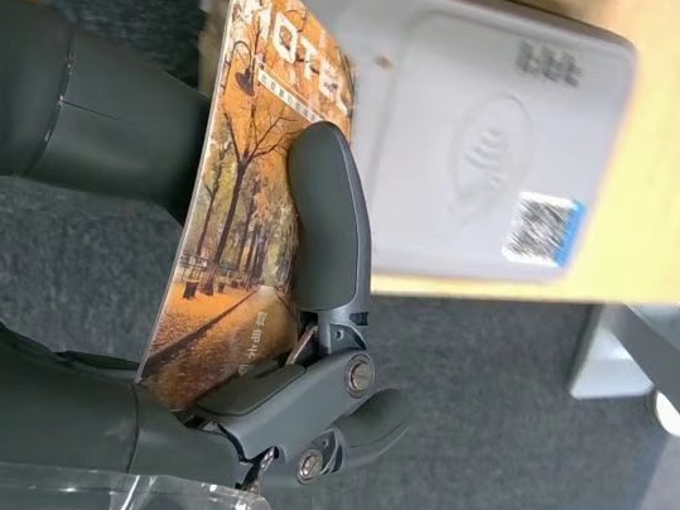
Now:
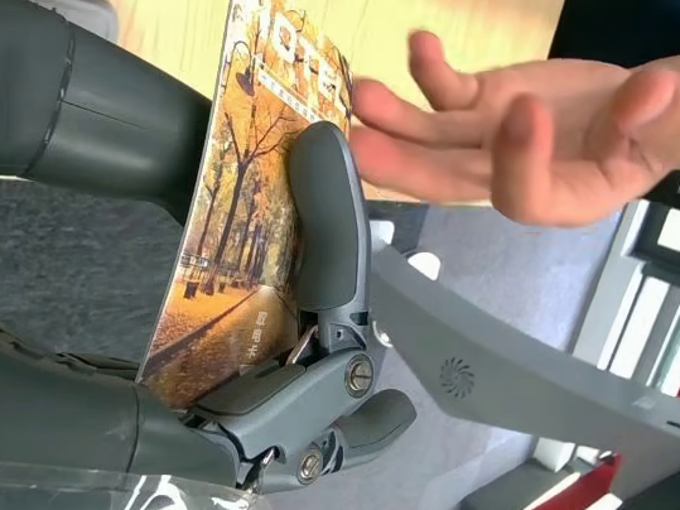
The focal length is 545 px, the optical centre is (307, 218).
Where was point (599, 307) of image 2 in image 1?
out of view
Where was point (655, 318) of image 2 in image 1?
out of view
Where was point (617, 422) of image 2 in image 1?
out of view
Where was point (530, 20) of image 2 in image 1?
out of view
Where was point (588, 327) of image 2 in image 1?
out of view
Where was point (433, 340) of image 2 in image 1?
out of view
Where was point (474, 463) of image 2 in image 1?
out of view
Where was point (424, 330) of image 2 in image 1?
out of view
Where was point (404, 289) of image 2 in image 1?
out of view
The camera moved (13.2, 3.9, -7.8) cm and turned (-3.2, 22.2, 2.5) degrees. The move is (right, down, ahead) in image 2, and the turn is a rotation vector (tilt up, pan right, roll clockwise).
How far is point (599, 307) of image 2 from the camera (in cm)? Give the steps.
In image 1: out of view, so can't triangulate
Estimated depth ≈ 357.7 cm
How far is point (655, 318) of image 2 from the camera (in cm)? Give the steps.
In image 1: out of view, so can't triangulate
Estimated depth ≈ 379.3 cm
